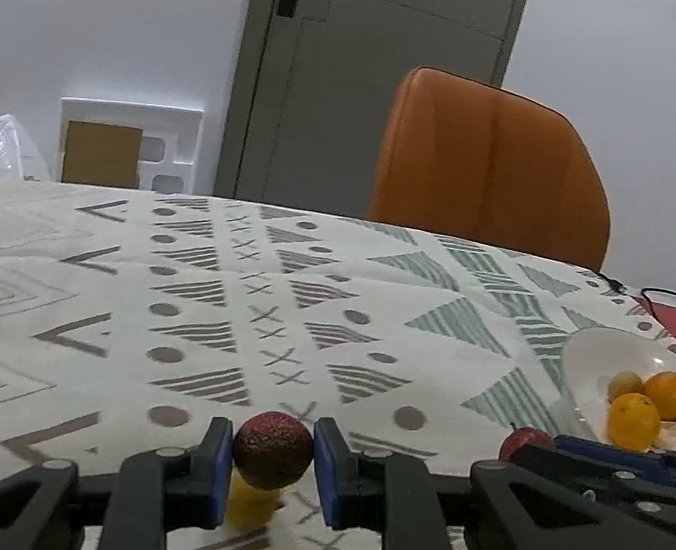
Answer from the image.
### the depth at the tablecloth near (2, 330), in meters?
Around 0.240 meters

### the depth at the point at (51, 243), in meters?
Around 0.330 meters

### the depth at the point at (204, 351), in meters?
Around 0.273 meters

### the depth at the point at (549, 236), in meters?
Around 0.856 meters

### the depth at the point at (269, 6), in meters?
Around 1.435 meters

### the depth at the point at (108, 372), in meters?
Around 0.236 meters

